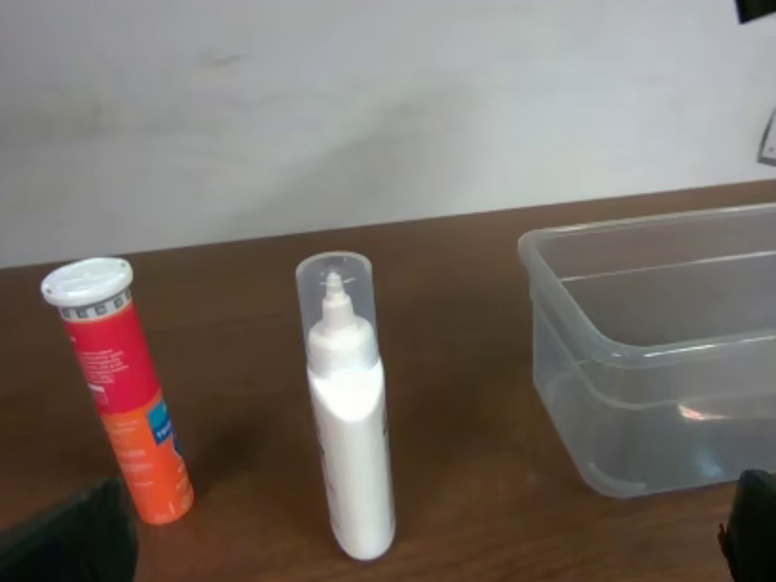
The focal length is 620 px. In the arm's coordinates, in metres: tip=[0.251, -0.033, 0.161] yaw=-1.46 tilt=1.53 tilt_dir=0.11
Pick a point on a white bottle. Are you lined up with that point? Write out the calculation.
White bottle: pixel (350, 412)
Spot straight below the gripper: below the image
Gap right in the image ≈ -0.036 m
Gap up in the image ≈ 0.122 m
Image right, in the arm's axes = (cos(yaw), sin(yaw)) = (cos(-1.46), sin(-1.46)) = (0.111, -0.994)
Image up, in the arm's axes = (-sin(yaw), cos(yaw)) = (0.994, 0.111)
Move = gap right · image right + gap up · image up = -0.036 · (0.111, -0.994) + 0.122 · (0.994, 0.111) = (0.117, 0.049) m
New position = tip + move = (0.251, -0.033) + (0.117, 0.049) = (0.368, 0.016) m
Distance to move = √(0.117² + 0.049²) = 0.127 m
Lined up (within 0.02 m)? 0.127 ≥ 0.02, so no
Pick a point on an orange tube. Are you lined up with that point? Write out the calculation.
Orange tube: pixel (122, 393)
Spot straight below the gripper: below the image
Gap right in the image ≈ -0.141 m
Gap up in the image ≈ 0.149 m
Image right, in the arm's axes = (cos(yaw), sin(yaw)) = (cos(-1.46), sin(-1.46)) = (0.111, -0.994)
Image up, in the arm's axes = (-sin(yaw), cos(yaw)) = (0.994, 0.111)
Move = gap right · image right + gap up · image up = -0.141 · (0.111, -0.994) + 0.149 · (0.994, 0.111) = (0.132, 0.157) m
New position = tip + move = (0.251, -0.033) + (0.132, 0.157) = (0.383, 0.124) m
Distance to move = √(0.132² + 0.157²) = 0.205 m
Lined up (within 0.02 m)? 0.205 ≥ 0.02, so no
